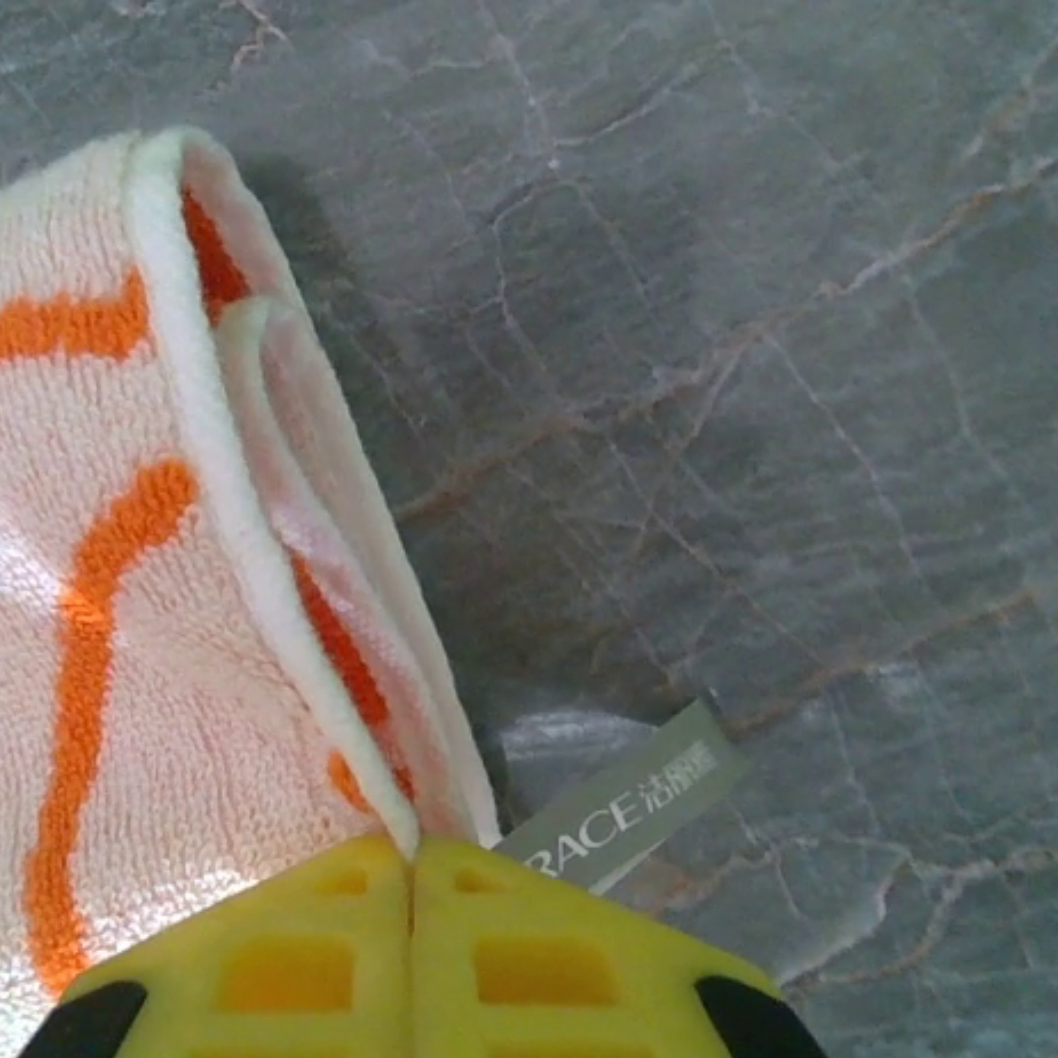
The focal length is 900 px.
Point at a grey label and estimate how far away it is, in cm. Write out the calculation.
Position in the image: (621, 820)
Endpoints: (601, 775), (655, 846)
Span in the image = sqrt((655 - 601)^2 + (846 - 775)^2) = 89 px
Real span: about 1.3 cm
Distance = focal length * real span / span in the image = 900 * 1.3 / 89 = 13.1 cm
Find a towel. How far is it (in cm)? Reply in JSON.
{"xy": [17, 688], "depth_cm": 11.2}
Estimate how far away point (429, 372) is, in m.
0.12
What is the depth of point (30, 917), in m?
0.11
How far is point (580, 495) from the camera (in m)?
0.12
